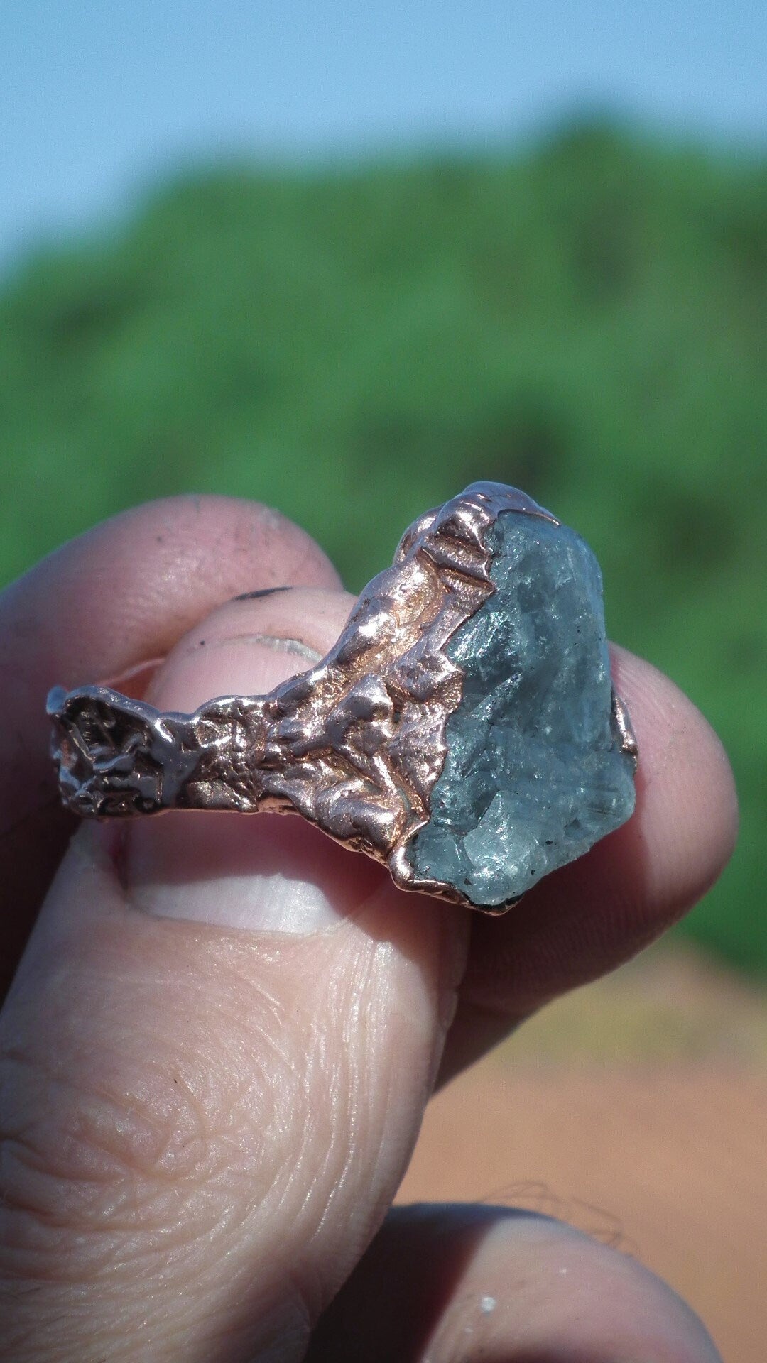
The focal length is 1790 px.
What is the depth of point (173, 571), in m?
0.122
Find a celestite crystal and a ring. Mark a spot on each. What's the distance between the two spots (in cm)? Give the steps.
Celestite crystal: pixel (527, 724), depth ~ 9.8 cm
Ring: pixel (408, 715), depth ~ 9.7 cm
Difference in the image plane ~ 0.7 cm
Depth difference = 9.8 - 9.7 = 0.1 cm
Total distance = sqrt(difference in the image plane**2 + depth difference**2) = sqrt(0.7**2 + 0.1**2) = 0.7 cm
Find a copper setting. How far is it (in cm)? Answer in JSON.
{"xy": [314, 715], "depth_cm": 9.8}
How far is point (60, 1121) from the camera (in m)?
0.091
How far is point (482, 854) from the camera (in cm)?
9.5
